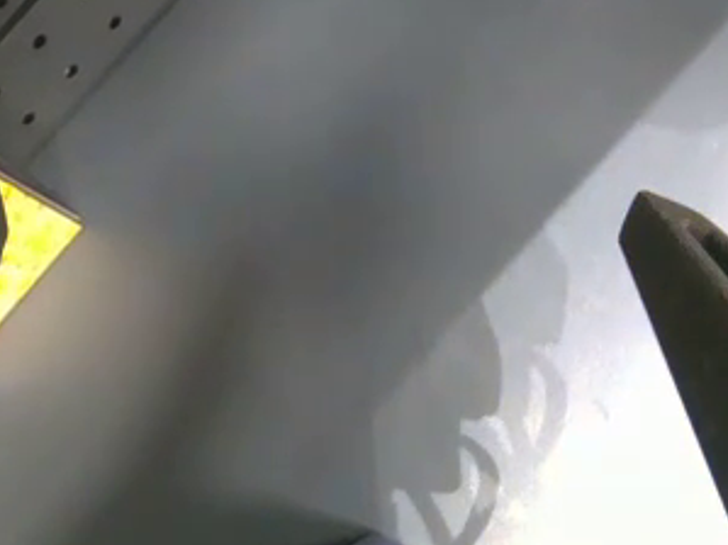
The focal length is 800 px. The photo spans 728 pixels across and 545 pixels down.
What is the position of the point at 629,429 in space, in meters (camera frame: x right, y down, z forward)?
(0.075, 0.045, 0.243)

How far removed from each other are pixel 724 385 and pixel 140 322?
203 millimetres

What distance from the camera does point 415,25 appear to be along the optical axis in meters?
0.280

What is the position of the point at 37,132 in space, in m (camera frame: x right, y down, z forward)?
(-0.122, -0.053, 0.282)

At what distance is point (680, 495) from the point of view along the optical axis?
23.7 centimetres

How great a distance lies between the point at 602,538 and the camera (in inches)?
9.29

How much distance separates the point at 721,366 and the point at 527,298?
150 mm

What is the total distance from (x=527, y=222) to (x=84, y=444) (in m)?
0.163

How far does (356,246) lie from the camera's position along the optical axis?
10.43 inches

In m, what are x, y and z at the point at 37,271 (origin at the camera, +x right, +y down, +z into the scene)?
(-0.117, 0.000, 0.272)

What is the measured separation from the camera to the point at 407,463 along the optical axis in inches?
9.71

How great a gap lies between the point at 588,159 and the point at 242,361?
128 millimetres

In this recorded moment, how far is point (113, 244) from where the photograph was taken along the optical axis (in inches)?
10.77

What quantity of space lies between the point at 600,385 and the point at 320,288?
9.0cm

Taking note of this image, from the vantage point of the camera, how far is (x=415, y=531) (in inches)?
9.53

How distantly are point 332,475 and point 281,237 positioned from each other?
0.080 meters

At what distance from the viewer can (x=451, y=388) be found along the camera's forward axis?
9.86 inches

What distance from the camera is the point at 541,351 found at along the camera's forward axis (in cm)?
25.0
